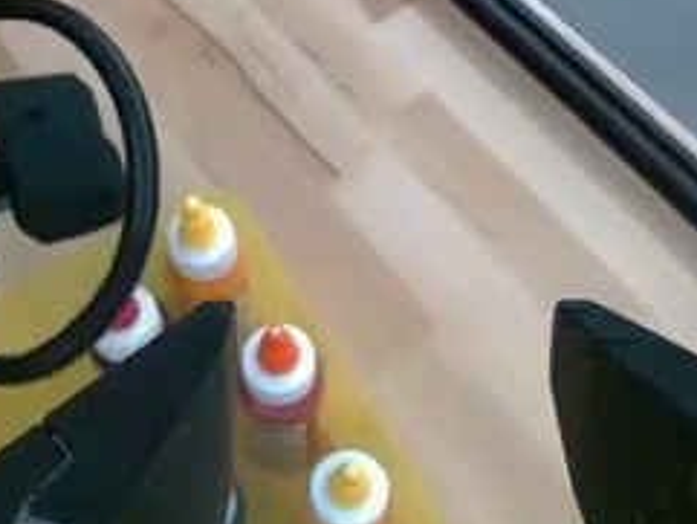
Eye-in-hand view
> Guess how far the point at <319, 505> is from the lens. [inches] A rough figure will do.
13 in.
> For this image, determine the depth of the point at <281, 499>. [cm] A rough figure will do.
42 cm.
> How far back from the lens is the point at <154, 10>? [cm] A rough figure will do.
54 cm.
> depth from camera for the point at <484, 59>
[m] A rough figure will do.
0.53 m.
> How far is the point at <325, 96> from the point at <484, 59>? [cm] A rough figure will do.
10 cm.
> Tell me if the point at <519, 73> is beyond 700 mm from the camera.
No.
